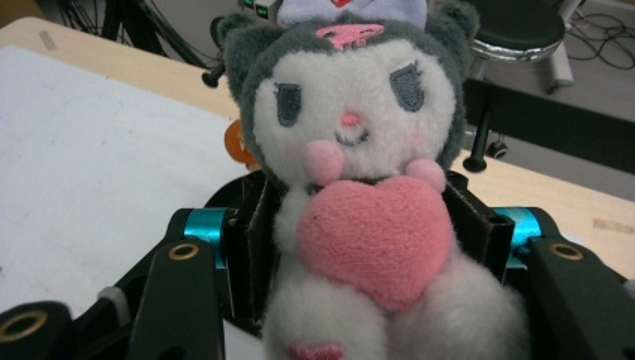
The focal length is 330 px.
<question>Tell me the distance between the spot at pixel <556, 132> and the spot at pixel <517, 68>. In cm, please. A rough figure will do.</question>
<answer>It comes to 154 centimetres.</answer>
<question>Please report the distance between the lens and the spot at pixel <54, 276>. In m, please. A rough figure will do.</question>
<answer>It's about 0.29 metres away.</answer>
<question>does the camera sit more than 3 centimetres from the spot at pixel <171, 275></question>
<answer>Yes</answer>
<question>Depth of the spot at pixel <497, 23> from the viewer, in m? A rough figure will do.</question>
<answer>The depth is 0.84 metres.</answer>
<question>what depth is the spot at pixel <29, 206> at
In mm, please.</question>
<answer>Estimated at 332 millimetres.</answer>
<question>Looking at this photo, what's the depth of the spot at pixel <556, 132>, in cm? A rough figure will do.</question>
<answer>It's 15 centimetres away.</answer>
